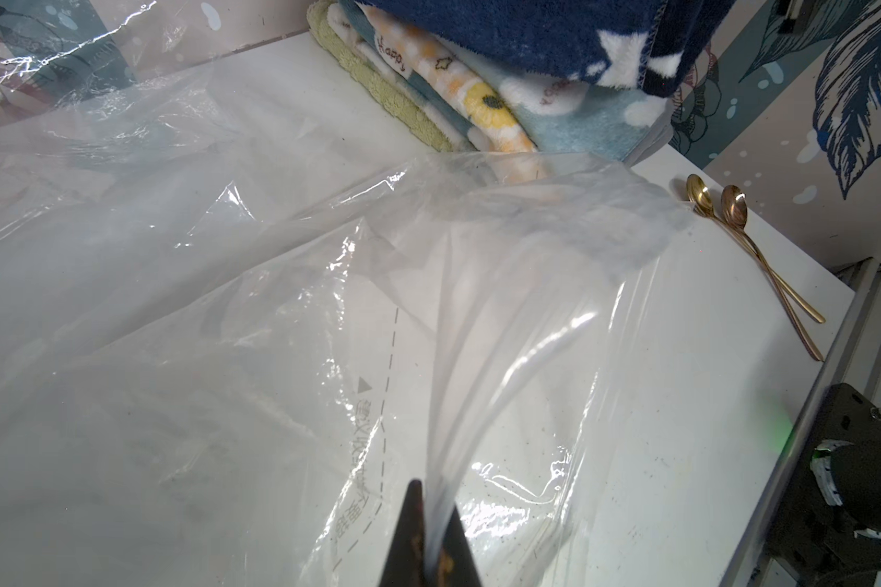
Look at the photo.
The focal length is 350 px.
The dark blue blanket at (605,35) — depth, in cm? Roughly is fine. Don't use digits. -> twenty-three centimetres
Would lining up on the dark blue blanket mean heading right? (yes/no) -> yes
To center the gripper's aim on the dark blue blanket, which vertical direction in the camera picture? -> up
